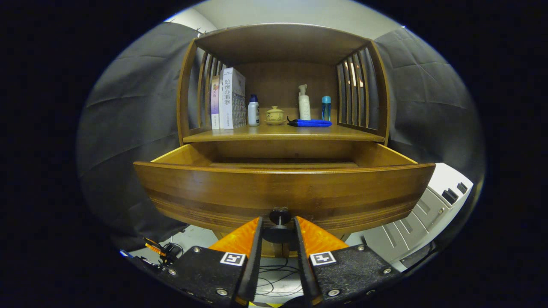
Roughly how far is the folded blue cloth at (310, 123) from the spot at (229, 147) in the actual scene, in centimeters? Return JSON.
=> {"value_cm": 29.9}
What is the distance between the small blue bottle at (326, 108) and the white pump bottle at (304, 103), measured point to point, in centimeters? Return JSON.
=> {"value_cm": 9.2}
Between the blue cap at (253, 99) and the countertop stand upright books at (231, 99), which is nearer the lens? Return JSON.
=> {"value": "countertop stand upright books"}
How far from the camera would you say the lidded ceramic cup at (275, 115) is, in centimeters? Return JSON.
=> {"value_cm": 48.8}
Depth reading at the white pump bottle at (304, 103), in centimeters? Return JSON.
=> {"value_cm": 50.5}
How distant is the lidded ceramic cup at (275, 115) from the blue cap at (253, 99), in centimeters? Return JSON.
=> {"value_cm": 10.9}
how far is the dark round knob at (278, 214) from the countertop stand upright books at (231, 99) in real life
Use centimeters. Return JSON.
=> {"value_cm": 39.9}
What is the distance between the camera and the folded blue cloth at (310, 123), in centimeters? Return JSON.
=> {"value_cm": 45.2}
